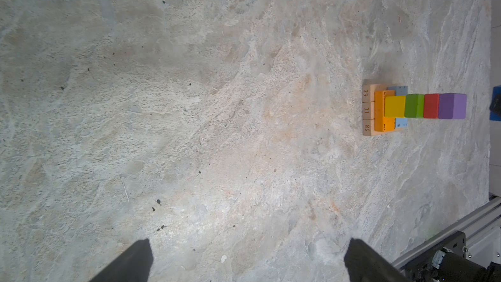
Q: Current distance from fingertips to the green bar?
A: About 12.4 inches
